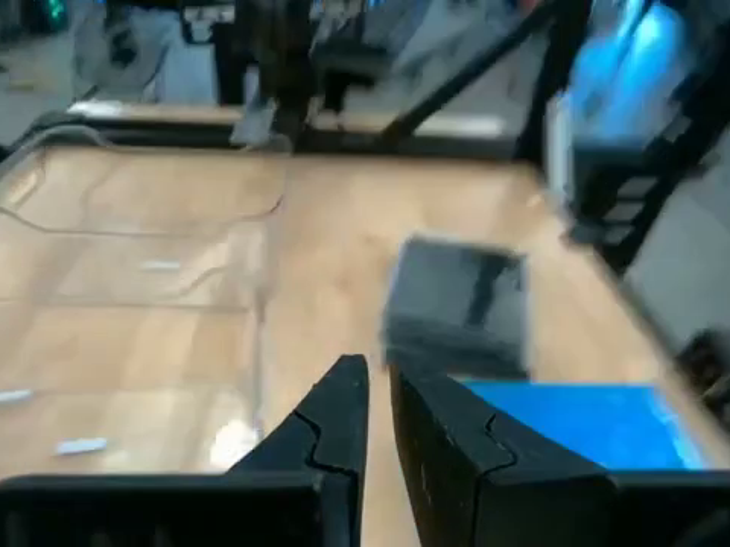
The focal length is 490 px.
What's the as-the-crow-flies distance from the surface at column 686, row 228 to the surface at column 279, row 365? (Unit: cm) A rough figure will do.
229 centimeters.
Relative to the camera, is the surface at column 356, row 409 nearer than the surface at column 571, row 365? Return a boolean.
True
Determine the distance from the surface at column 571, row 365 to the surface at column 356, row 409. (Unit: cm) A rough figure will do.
40 centimeters.
